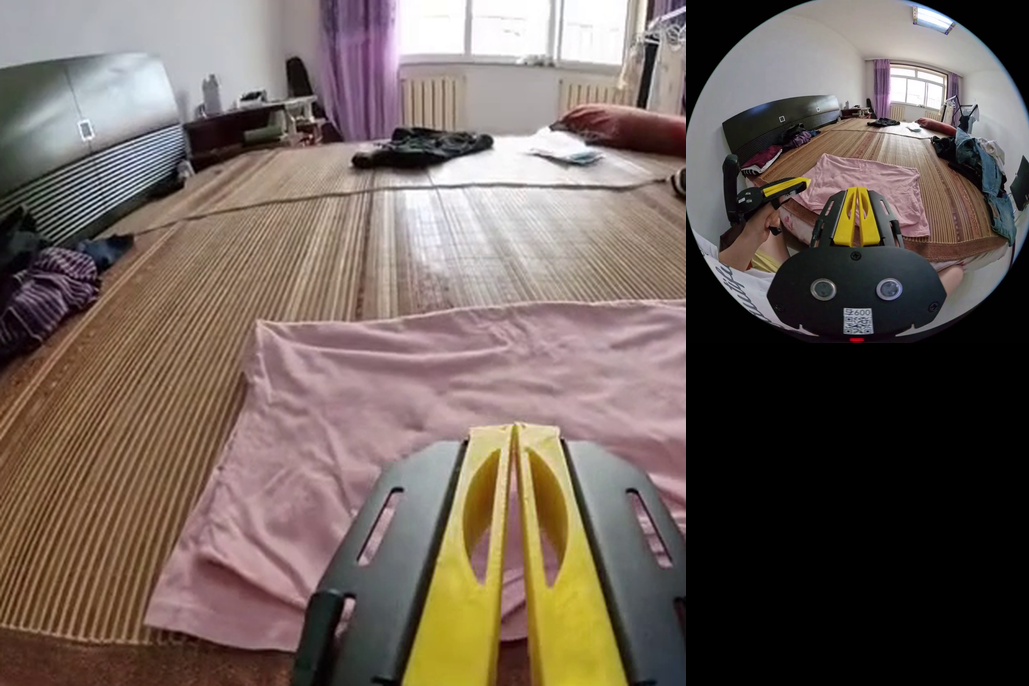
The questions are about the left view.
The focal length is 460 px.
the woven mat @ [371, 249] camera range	1.41 metres
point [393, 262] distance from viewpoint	1.30 metres
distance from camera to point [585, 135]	2.64 metres
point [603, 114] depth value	2.51 metres
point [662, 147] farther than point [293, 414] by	1.55 metres
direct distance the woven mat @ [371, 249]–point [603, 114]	2.24 metres
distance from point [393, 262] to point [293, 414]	0.65 metres
